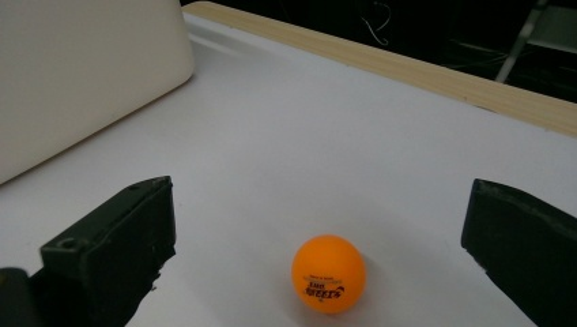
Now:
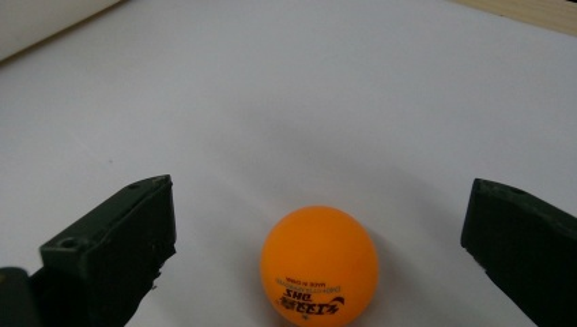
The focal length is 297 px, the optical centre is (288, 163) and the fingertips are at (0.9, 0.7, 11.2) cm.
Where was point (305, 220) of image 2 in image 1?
[320, 241]
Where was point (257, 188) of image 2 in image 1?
[284, 223]
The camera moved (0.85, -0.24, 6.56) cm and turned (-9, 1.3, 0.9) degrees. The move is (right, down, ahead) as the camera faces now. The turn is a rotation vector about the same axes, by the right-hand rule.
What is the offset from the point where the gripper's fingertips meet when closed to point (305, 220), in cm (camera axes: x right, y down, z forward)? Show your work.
Match in image 1: (320, 241)
Lens distortion: small
Corrected for the turn = (320, 241) rotated by (9, -1.3, -0.9) degrees = (313, 192)
Shift in y = 192 - 220 = -28 px
Pixels from centre = 192 - 163 = 29 px
Depth = (focal length · move down - pixels from centre · move ahead) / shift = (297 · (-0.24) - 29 · 6.56) / (-28) = (-71.28 - 190.24) / (-28) = -261.52 / (-28) = 9.3 cm
Right of the camera = (x - centre x) · depth / focal length = (305 - 288) · 9.3 / 297 = 0.5 cm
Down from the camera = (y - centre y) · depth / focal length = (220 - 163) · 9.3 / 297 = 1.8 cm
Offset = (right, down, depth) - fingertips = (0.5, 1.8, 9.3) - (0.9, 0.7, 11.2) = (-0.4, 1.1, -1.9) cm
Would the fingertips close on that exact spot? yes
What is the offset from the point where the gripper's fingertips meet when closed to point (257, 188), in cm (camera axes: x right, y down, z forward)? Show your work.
Match in image 1: (284, 223)
Lens distortion: small
Corrected for the turn = (284, 223) rotated by (9, -1.3, -0.9) degrees = (278, 176)
Shift in x = 278 - 257 = 21 px
Pixels from centre = 278 - 288 = -10 px
Depth = (focal length · move right - pixels from centre · move ahead) / shift = (297 · 0.85 - (-10) · 6.56) / 21 = (252.45 - (-65.6)) / 21 = 318.05 / 21 = 15.1 cm
Right of the camera = (x - centre x) · depth / focal length = (257 - 288) · 15.1 / 297 = -1.6 cm
Down from the camera = (y - centre y) · depth / focal length = (188 - 163) · 15.1 / 297 = 1.3 cm
Offset = (right, down, depth) - fingertips = (-1.6, 1.3, 15.1) - (0.9, 0.7, 11.2) = (-2.5, 0.6, 3.9) cm
Would the fingertips close on that exact spot? no
